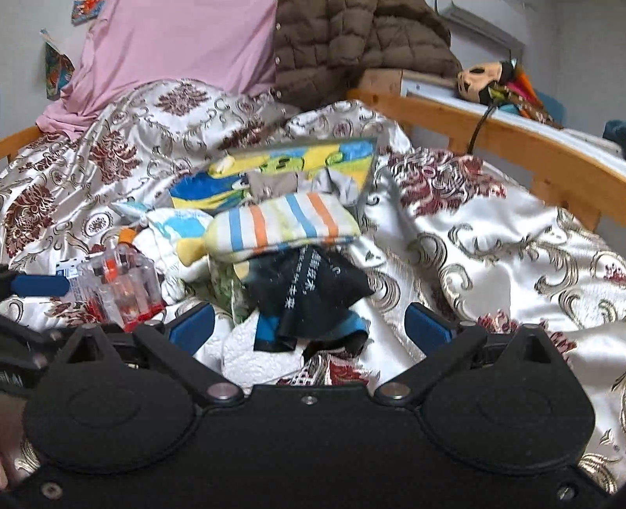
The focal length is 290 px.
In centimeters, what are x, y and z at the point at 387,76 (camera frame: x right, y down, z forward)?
(15.6, -39.3, 58.4)

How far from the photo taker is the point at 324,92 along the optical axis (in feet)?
2.398

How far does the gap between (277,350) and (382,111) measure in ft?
1.727

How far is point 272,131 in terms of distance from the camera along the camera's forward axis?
0.759m

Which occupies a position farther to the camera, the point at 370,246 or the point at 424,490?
the point at 370,246

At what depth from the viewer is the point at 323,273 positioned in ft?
0.890

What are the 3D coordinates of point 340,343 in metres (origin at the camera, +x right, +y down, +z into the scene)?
(0.019, 0.085, 0.253)

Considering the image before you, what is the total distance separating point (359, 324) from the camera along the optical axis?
25.8cm

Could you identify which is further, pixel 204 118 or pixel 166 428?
pixel 204 118

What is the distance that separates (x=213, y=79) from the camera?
951mm

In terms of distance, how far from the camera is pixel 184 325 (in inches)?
3.88

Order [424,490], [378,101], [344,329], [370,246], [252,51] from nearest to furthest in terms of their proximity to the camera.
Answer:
[424,490] < [344,329] < [370,246] < [378,101] < [252,51]

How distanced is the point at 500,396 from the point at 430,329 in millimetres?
52

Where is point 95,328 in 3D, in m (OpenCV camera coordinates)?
(-0.073, 0.026, 0.073)

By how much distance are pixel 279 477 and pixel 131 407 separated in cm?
3.4

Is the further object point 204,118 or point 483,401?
point 204,118

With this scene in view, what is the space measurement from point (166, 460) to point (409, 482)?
42 mm

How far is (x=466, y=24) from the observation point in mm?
1112

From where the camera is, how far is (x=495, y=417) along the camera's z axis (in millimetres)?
44

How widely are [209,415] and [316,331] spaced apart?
20.1cm

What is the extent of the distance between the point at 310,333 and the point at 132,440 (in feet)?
0.700

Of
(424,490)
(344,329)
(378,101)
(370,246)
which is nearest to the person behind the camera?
(424,490)

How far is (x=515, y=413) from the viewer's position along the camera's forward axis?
0.144 ft
